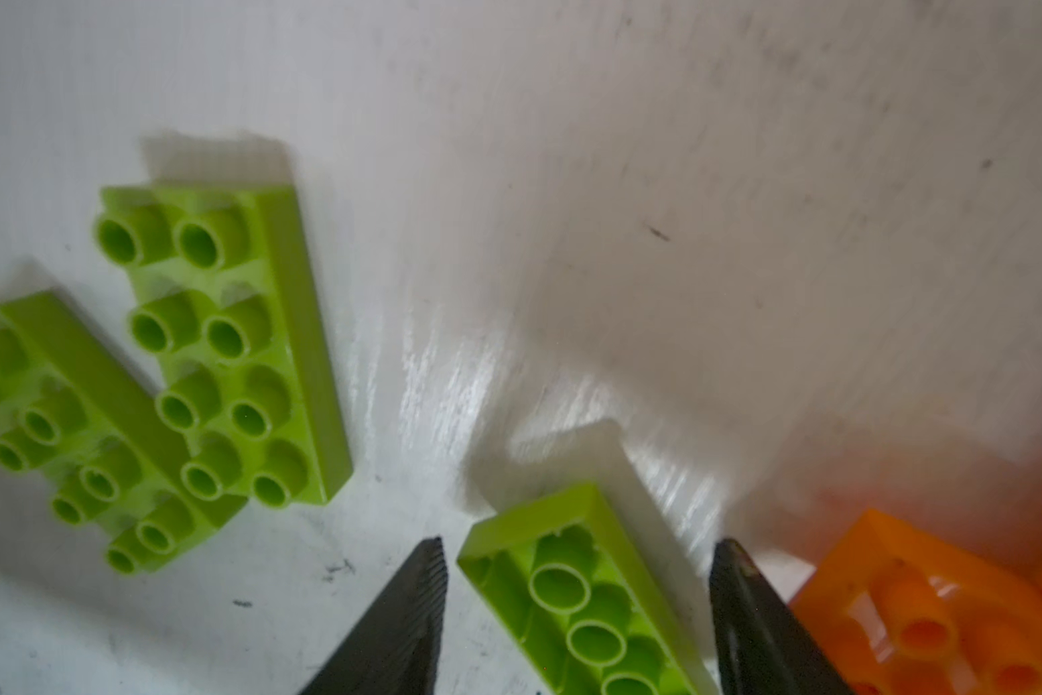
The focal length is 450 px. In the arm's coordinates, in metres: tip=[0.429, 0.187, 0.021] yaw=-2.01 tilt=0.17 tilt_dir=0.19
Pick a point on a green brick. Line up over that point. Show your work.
Green brick: at (209, 246)
Spot straight below the gripper: (582, 571)
Offset right in the image ≈ -0.070 m
Offset up in the image ≈ 0.063 m
Image right, in the arm's axes = (cos(yaw), sin(yaw)) = (cos(-2.01), sin(-2.01)) = (-0.425, -0.905)
Image up, in the arm's axes = (-sin(yaw), cos(yaw)) = (0.905, -0.425)
Move = offset right × image right + offset up × image up = -0.070 × (-0.425, -0.905) + 0.063 × (0.905, -0.425) = (0.087, 0.037) m
Goal = tip + move = (0.429, 0.187) + (0.087, 0.037) = (0.516, 0.224) m
Distance to move = √(0.087² + 0.037²) = 0.095 m
Already lined up (within 0.02 m)? 0.095 ≥ 0.02, so no
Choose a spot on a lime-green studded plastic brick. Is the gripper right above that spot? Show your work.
Lime-green studded plastic brick: at (549, 561)
Spot straight below the gripper: (582, 571)
Offset right in the image ≈ -0.006 m
Offset up in the image ≈ 0.006 m
Image right, in the arm's axes = (cos(yaw), sin(yaw)) = (cos(-2.01), sin(-2.01)) = (-0.425, -0.905)
Image up, in the arm's axes = (-sin(yaw), cos(yaw)) = (0.905, -0.425)
Move = offset right × image right + offset up × image up = -0.006 × (-0.425, -0.905) + 0.006 × (0.905, -0.425) = (0.008, 0.003) m
Goal = tip + move = (0.429, 0.187) + (0.008, 0.003) = (0.437, 0.190) m
Distance to move = √(0.008² + 0.003²) = 0.009 m
Lined up (within 0.02 m)? 0.009 < 0.02, so yes
